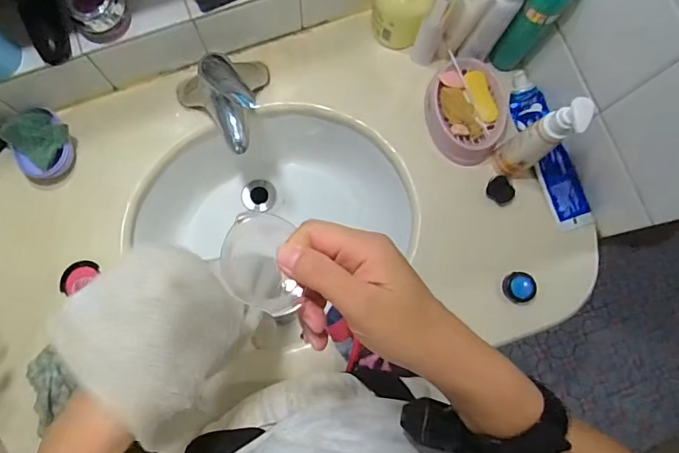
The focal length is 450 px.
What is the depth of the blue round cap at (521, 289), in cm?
62.0
